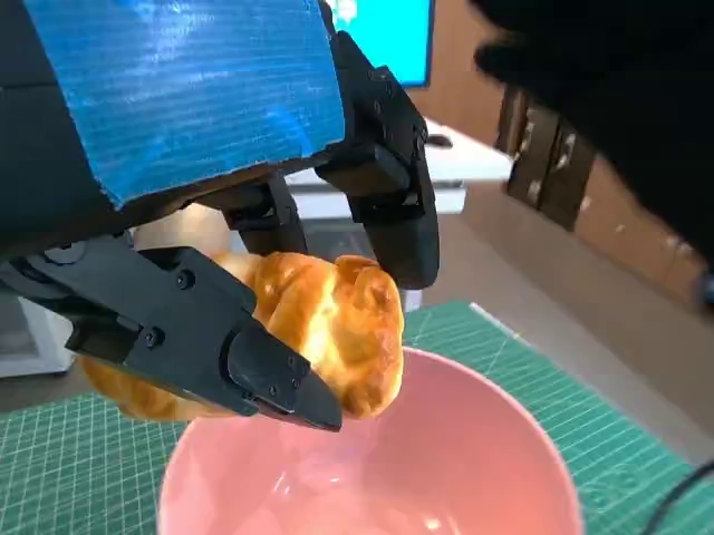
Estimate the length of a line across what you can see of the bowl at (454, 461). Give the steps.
Physical size ≈ 19.6 cm
Edge pixels: (179, 441), (551, 441)
Size in pixels = 551 − 179 = 372 px
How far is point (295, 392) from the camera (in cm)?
10.8
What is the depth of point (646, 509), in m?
0.316
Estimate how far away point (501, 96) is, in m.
3.117
